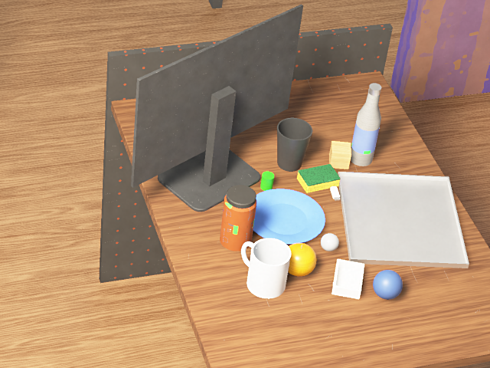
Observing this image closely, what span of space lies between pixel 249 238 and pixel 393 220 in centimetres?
38.4

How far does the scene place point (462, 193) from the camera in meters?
4.458

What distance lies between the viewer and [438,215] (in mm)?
3333

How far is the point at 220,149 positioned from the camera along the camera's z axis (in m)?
3.259

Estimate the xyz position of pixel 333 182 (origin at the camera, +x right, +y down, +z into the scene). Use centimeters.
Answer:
(22.0, -0.5, 336.1)

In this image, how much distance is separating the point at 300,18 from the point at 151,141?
481 mm

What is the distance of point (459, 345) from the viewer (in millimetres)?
3015

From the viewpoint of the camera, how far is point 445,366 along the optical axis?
9.804 ft

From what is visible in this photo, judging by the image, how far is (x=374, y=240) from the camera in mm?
3241

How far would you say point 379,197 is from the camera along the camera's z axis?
132.30 inches

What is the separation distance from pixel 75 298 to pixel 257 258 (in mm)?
1005

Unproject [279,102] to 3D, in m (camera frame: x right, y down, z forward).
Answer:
(0.085, -0.204, 3.379)

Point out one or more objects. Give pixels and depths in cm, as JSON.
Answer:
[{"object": "cup", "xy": [292, 142], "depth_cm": 332.8}, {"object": "jar", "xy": [238, 217], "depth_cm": 309.1}]

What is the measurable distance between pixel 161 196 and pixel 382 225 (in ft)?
1.778

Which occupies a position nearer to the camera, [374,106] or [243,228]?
[243,228]

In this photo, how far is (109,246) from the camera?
3901mm

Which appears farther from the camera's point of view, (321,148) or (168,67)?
(321,148)
